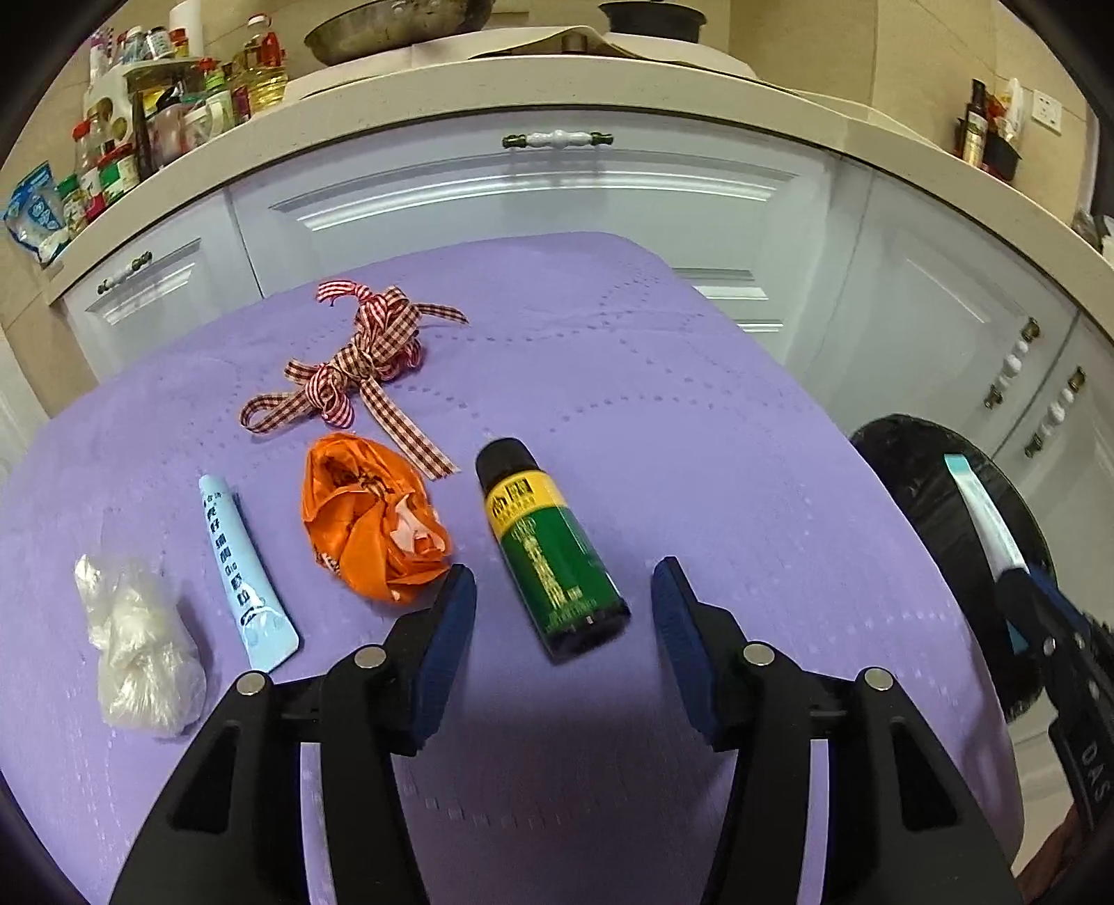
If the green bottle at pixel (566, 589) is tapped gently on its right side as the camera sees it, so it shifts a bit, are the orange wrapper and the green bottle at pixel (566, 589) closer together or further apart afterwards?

Closer together.

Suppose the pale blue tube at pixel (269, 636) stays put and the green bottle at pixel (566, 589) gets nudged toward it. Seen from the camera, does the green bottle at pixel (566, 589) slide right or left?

Left.

